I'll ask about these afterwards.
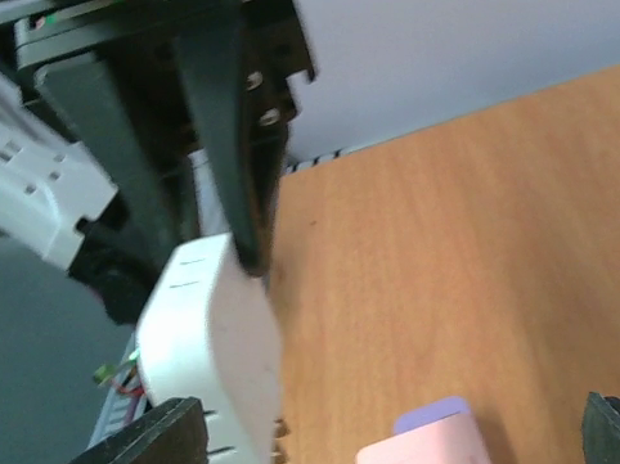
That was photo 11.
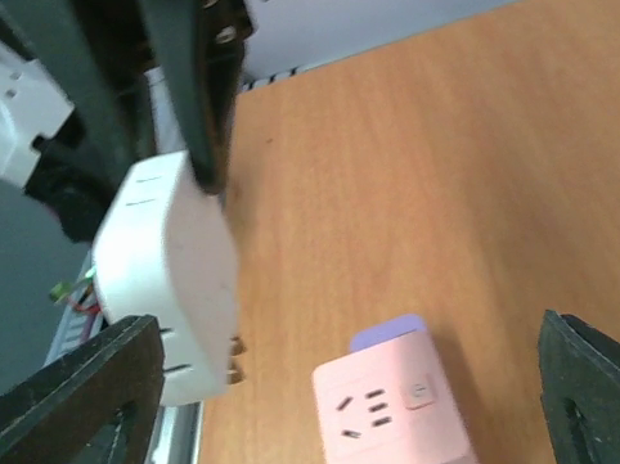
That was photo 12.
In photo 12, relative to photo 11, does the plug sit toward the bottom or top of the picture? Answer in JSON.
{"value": "top"}
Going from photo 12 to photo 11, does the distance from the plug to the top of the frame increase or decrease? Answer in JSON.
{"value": "increase"}
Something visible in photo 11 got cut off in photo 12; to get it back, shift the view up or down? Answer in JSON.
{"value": "up"}
